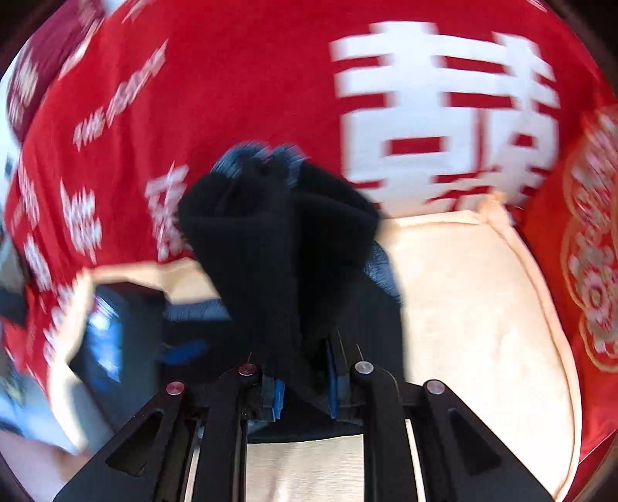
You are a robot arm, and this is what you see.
Guess how far the point at (414, 147) is from the lens. (Unit: m)

0.232m

Give me the depth of the cream cushion @ (471, 309). (Unit: m)

0.222m

Guess how far the red blanket @ (240, 77) is from the lens. (Unit: m)

0.202m

How far off is the point at (331, 439) from whoever took this picture? (Unit: m)

0.186m

what is distance of the point at (401, 269) to the camera
(Unit: m)

0.277m

Does the point at (360, 439) or the point at (146, 129) sit farther from the camera?

The point at (146, 129)

Depth of the point at (483, 253) from the viewer? (Unit: m)

0.255m

